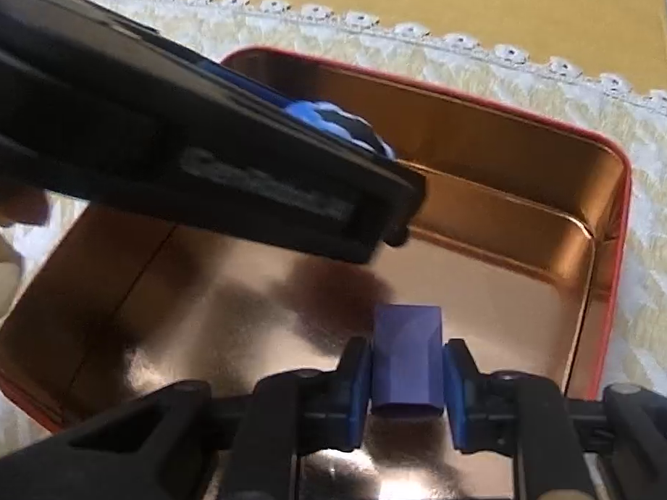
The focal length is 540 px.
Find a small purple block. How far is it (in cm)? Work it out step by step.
Position in the image: (406, 332)
Edge pixels: (406, 418), (411, 305)
Span in pixels = sqrt((411 - 406)**2 + (418 - 305)**2) = 113 px
Actual span ~ 2.8 cm
Depth = focal length * actual span / span in pixels = 540 * 2.8 / 113 = 13.4 cm
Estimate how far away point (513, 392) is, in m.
0.094
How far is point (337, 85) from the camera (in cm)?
23.5
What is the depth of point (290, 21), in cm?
35.6
